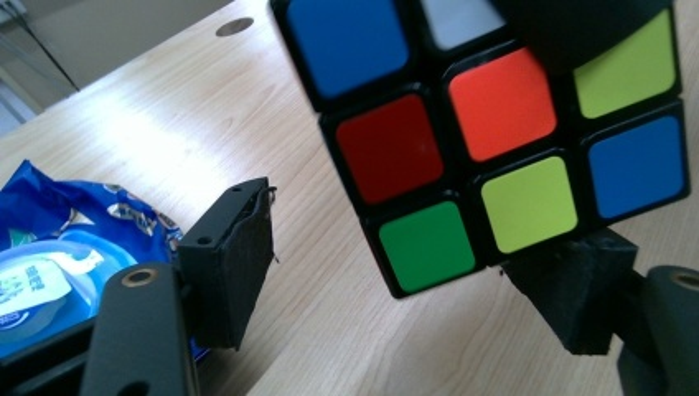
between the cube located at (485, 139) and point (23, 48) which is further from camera point (23, 48)
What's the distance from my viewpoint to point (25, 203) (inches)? 8.7
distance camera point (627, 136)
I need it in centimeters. 6.9
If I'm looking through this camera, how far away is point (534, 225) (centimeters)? 8.0
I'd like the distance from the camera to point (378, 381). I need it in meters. 0.136
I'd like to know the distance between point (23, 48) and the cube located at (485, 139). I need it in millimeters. 1598
